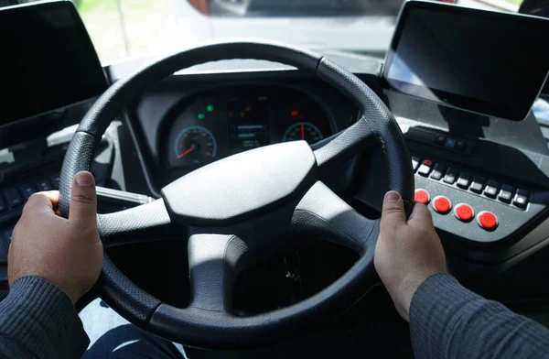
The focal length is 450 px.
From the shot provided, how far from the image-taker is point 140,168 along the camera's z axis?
3.77 ft

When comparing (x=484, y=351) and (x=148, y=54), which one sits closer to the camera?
(x=484, y=351)

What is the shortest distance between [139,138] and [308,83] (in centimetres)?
45

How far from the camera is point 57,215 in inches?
27.1

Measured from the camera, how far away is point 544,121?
4.06ft

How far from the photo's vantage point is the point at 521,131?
3.72 feet

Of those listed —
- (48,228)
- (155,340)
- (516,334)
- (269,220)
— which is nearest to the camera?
(516,334)

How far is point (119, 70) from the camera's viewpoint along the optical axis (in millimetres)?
1171

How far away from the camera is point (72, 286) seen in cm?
65

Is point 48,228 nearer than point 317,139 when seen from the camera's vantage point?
Yes

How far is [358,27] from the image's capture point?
201cm

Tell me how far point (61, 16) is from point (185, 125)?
367mm

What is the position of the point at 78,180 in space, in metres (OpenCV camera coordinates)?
(-0.28, 0.00, 0.64)

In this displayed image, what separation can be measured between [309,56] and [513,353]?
645mm

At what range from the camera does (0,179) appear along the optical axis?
1.01 m

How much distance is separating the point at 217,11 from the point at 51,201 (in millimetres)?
1792

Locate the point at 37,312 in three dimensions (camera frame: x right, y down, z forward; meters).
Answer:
(-0.31, 0.17, 0.59)

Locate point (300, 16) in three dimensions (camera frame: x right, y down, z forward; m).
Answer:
(0.13, -0.80, 2.20)

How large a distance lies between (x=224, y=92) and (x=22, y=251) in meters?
0.65

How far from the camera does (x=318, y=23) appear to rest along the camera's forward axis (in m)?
2.11

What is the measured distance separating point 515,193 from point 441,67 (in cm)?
34

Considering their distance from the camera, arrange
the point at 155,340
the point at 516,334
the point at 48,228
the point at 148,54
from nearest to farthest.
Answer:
the point at 516,334, the point at 48,228, the point at 155,340, the point at 148,54

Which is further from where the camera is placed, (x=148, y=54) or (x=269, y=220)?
(x=148, y=54)
